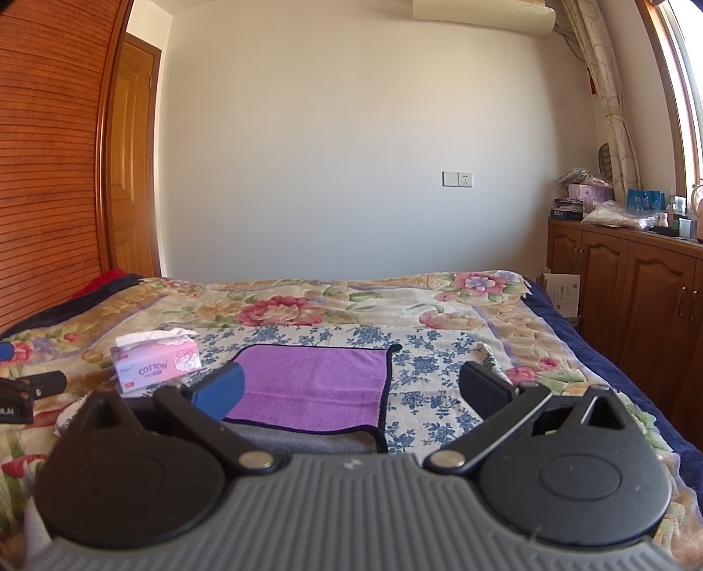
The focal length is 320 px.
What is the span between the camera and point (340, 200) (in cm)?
181.6

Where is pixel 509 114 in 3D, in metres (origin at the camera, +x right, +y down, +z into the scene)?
(0.926, -1.027, 1.576)

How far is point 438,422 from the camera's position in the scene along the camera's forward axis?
379 millimetres

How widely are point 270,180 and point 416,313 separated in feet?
4.503

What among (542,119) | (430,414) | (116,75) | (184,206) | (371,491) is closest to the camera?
(371,491)

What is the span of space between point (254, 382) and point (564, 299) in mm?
1568

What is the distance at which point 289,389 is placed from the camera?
1.516 feet

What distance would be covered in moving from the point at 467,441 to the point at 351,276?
186.0cm

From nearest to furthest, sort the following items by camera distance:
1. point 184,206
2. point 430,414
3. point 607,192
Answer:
point 430,414
point 607,192
point 184,206

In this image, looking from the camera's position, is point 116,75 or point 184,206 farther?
point 184,206

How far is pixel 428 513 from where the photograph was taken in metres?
0.042

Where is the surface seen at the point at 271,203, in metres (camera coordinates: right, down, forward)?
(-0.488, -0.503, 1.855)

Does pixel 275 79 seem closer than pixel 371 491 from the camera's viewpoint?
No

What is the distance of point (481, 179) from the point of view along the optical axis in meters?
1.699

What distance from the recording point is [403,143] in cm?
170.0

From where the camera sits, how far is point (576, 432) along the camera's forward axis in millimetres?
55

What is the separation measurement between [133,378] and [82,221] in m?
0.814

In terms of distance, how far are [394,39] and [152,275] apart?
2.171 m

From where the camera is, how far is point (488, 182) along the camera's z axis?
5.569 feet

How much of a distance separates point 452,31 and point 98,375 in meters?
2.306

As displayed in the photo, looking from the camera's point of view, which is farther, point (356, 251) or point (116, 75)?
point (356, 251)

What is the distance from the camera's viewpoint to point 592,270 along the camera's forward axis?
1.243 m

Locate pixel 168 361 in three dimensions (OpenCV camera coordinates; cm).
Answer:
(-31.0, 12.4, 47.3)
